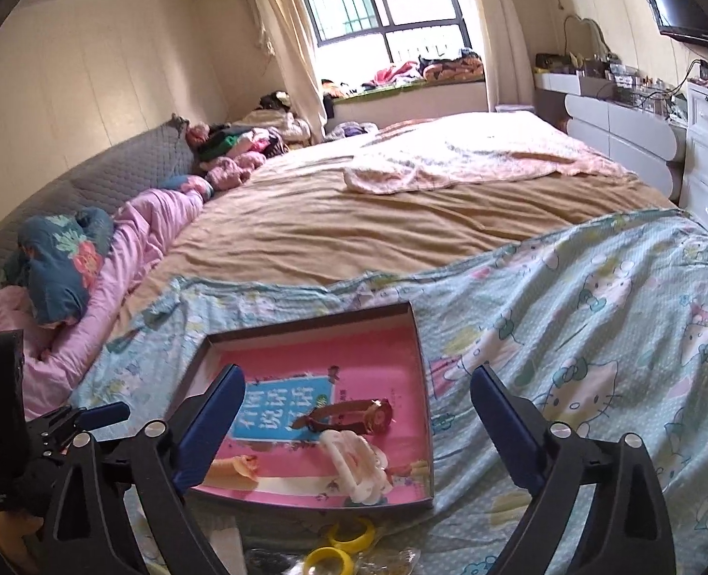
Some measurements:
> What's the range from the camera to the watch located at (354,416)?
Maybe 0.265 m.
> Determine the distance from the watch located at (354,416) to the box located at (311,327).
The distance is about 0.142 m.
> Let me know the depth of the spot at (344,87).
Roughly 2.447 m.
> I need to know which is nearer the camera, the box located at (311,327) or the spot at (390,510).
Closer: the spot at (390,510)
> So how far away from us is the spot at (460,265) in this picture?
Estimated at 0.414 m.
